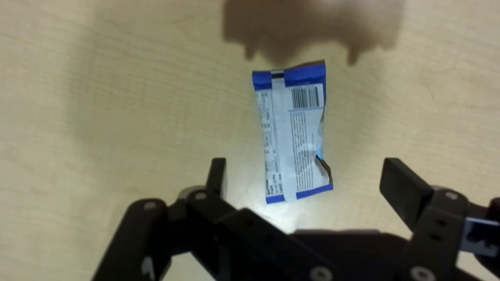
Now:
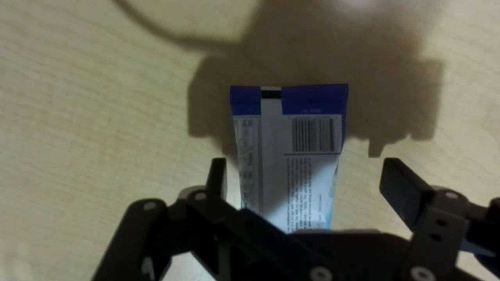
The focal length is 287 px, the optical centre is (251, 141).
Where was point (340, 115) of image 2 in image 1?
[321, 84]
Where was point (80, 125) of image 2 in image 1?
[163, 106]
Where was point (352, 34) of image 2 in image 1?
[326, 32]
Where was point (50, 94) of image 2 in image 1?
[144, 88]
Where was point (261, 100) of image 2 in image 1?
[272, 79]
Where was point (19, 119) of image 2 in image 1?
[127, 105]
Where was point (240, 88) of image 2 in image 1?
[258, 73]
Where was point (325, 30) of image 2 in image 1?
[308, 31]
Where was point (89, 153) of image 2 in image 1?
[169, 122]
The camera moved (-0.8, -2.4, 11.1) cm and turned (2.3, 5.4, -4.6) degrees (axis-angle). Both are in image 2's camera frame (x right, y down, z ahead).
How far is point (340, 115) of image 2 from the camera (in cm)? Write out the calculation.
In image 1: (321, 84)
Lens distortion: small
Without the rotation = (321, 84) rotated by (-2.3, -5.4, 4.6) degrees = (296, 101)
Parallax in x = 296 − 340 = -44 px
Pixels from centre = 296 − 251 = 45 px
Depth = (focal length × move right − pixels from centre × move ahead) / parallax = (287 × (-0.8) − 45 × 11.1) / (-44) = (-229.6 − 499.5) / (-44) = -729.1 / (-44) = 16.6 cm
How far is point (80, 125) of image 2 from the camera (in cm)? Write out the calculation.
In image 1: (163, 106)
Lens distortion: small
Without the rotation = (163, 106) rotated by (-2.3, -5.4, 4.6) degrees = (136, 108)
Parallax in x = 136 − 80 = 56 px
Pixels from centre = 136 − 251 = -115 px
Depth = (focal length × move right − pixels from centre × move ahead) / parallax = (287 × (-0.8) − (-115) × 11.1) / 56 = (-229.6 − (-1276.5)) / 56 = 1046.9 / 56 = 18.7 cm
